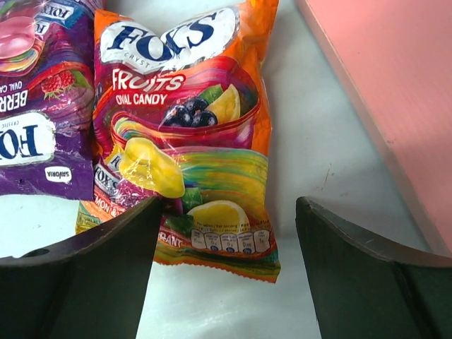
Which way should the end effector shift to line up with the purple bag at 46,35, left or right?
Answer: Left.
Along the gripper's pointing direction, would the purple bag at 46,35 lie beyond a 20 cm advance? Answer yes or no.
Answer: No.
